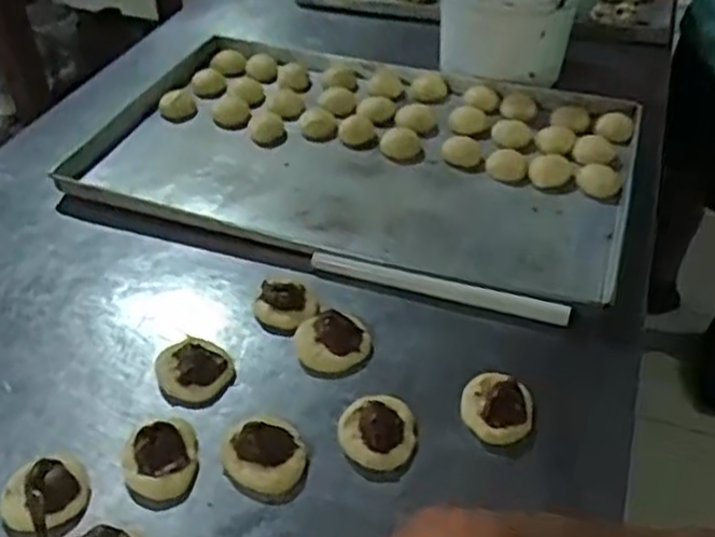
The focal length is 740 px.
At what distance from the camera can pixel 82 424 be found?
2.310 ft

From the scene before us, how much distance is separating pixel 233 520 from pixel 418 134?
619 millimetres

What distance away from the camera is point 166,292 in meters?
0.830

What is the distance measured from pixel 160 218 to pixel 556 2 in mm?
605

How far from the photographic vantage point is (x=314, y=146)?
104.4 cm

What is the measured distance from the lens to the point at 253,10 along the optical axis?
1.460m

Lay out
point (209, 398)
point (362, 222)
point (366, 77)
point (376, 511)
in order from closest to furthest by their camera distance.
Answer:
1. point (376, 511)
2. point (209, 398)
3. point (362, 222)
4. point (366, 77)

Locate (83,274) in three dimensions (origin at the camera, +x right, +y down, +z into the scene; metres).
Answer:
(-0.323, 0.007, 0.864)

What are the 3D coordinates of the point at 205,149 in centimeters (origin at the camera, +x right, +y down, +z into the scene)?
(-21.6, -16.9, 104.3)

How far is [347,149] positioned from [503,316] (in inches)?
14.64

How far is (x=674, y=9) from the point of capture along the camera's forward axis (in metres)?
1.358

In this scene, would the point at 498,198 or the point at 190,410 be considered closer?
the point at 190,410

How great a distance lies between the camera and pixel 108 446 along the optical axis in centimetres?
68.5

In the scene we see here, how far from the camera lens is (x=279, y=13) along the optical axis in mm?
1452

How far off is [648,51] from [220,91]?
2.418 feet

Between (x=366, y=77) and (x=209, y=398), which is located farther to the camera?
(x=366, y=77)

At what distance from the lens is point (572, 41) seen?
120.7 cm

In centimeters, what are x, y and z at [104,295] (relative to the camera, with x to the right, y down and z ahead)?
(-28.8, 3.1, 83.5)

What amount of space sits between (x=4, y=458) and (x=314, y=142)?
578 mm

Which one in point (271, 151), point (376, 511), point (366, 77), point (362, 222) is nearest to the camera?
point (376, 511)

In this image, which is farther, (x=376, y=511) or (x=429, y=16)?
(x=429, y=16)

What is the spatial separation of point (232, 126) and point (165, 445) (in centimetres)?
56.6

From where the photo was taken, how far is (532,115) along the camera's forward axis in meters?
1.070
